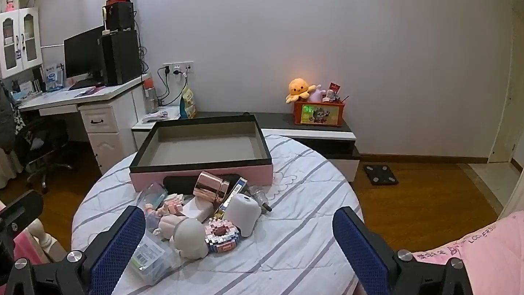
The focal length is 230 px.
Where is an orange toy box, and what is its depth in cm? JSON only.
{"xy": [320, 114], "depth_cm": 138.0}
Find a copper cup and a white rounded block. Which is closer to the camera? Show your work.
Copper cup: at (211, 187), depth ≈ 36.2 cm
White rounded block: at (242, 212), depth ≈ 32.6 cm
Comparison: 32.6 < 36.2
Answer: white rounded block
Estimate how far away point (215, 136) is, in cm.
62.1
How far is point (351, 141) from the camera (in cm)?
127.0
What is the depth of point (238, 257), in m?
0.290
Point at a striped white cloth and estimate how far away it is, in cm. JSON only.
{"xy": [278, 278], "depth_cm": 25.6}
